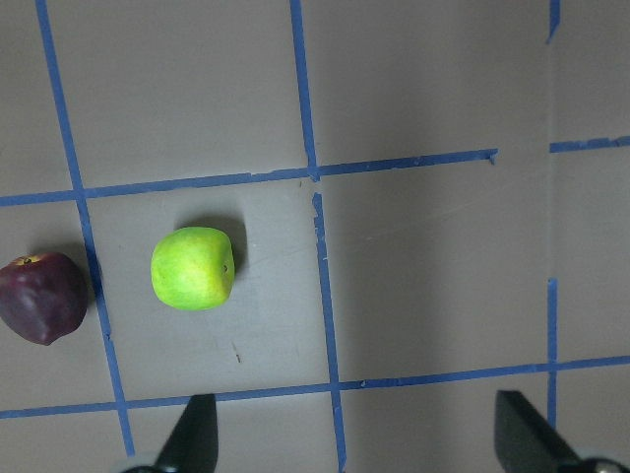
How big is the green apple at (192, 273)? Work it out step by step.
Real size ≈ 7.6 cm
Endpoints: (192, 227), (192, 309)
Size in the image = 309 - 227 = 82 px
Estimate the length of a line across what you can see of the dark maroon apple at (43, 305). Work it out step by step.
Real size ≈ 8.6 cm
Endpoints: (43, 253), (43, 344)
Size in the image = 344 - 253 = 91 px
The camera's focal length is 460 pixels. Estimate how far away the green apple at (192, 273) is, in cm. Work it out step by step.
Distance from the camera = focal length * real size / size in the image = 460 * 7.6 / 82 = 42.6 cm
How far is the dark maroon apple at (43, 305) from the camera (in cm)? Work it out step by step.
Distance from the camera = focal length * real size / size in the image = 460 * 8.6 / 91 = 43.5 cm
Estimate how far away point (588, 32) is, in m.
0.430
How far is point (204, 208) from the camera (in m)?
0.466
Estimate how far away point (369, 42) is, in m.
0.433
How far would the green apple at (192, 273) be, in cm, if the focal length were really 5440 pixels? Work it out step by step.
Distance from the camera = focal length * real size / size in the image = 5440 * 7.6 / 82 = 504.2 cm
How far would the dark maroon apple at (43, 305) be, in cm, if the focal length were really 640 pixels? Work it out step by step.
Distance from the camera = focal length * real size / size in the image = 640 * 8.6 / 91 = 60.5 cm
